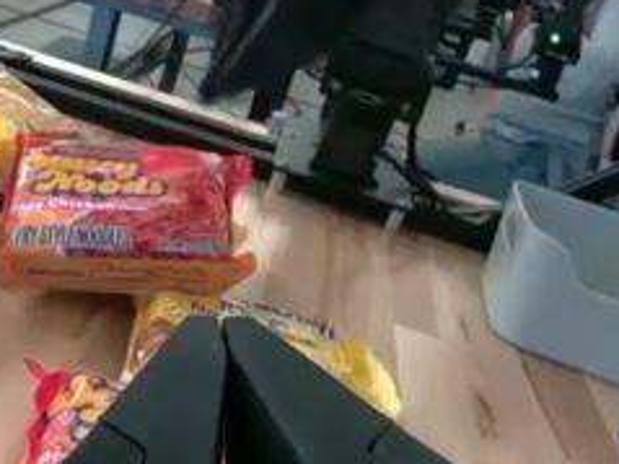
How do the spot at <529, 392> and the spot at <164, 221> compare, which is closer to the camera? the spot at <164, 221>
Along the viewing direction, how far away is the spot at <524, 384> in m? 0.568m
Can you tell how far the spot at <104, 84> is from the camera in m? 0.837m
